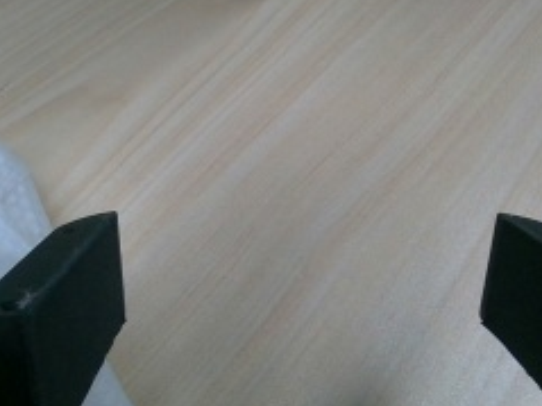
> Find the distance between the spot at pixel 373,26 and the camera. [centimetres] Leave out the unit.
21.3
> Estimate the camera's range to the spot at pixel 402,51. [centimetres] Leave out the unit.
20.6
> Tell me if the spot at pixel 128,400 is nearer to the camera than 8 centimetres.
No
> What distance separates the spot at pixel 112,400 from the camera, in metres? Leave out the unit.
0.126
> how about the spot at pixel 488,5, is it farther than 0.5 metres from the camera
No
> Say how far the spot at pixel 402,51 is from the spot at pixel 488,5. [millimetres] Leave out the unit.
52
